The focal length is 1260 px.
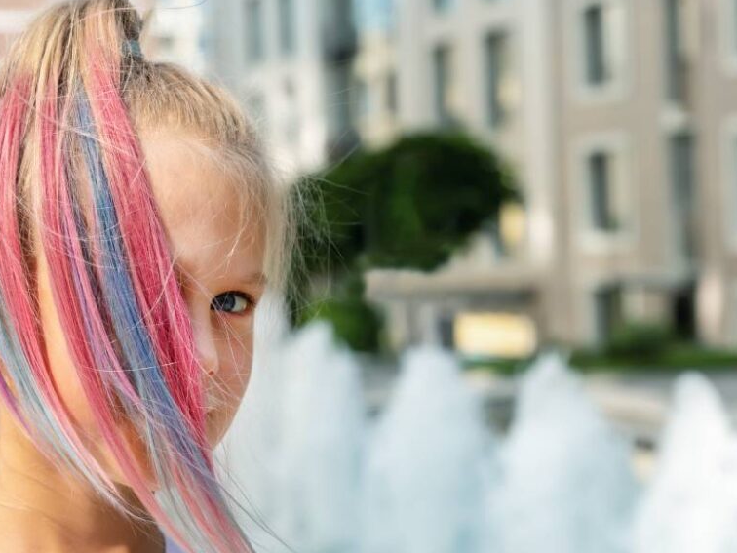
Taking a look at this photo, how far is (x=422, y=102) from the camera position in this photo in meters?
21.5

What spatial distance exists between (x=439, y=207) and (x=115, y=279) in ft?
53.2

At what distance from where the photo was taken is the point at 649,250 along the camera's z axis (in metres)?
17.0

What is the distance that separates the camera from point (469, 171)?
17138 millimetres

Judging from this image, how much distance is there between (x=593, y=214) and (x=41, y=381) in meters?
18.2

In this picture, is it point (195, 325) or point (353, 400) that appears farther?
point (353, 400)

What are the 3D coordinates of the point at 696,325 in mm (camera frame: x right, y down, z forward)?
(4323, 642, 16510)

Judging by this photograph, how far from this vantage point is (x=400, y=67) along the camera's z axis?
21.9 m

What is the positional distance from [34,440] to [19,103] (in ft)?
0.59

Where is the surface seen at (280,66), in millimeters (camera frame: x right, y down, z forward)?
(-1834, -4358, 26108)

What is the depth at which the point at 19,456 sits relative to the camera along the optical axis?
0.71 metres

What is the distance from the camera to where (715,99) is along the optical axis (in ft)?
52.8

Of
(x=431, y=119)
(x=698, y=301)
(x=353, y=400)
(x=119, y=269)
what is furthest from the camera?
(x=431, y=119)

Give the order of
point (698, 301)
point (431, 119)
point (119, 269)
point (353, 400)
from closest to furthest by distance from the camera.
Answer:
point (119, 269)
point (353, 400)
point (698, 301)
point (431, 119)

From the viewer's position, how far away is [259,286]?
0.72 meters

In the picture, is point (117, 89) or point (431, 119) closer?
point (117, 89)

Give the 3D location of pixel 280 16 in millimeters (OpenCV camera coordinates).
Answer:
(-1847, -5451, 26290)

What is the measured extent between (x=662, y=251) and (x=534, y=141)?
128 inches

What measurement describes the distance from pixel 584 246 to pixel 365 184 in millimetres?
4110

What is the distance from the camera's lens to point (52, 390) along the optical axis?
2.13ft

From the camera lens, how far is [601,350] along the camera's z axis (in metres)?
15.7

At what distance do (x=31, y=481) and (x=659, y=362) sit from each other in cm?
1353

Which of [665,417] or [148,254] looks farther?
[665,417]
